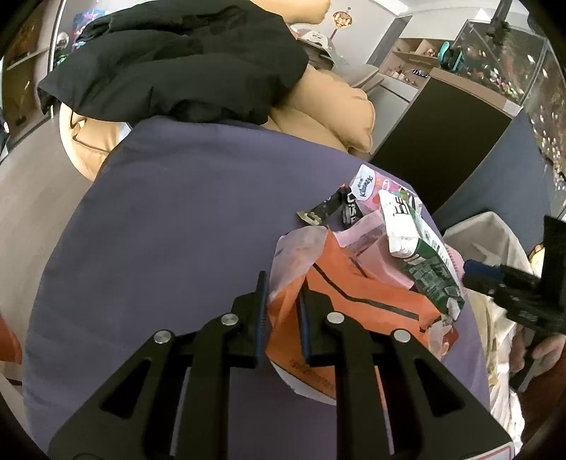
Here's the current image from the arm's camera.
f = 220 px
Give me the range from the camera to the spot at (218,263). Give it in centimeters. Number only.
15.6
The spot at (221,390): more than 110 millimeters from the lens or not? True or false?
false
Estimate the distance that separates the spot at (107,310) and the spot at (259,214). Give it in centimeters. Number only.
15.4
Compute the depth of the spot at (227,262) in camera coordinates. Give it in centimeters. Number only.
16.0
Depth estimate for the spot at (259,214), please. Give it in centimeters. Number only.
20.4
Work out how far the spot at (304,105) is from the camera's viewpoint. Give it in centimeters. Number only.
50.3
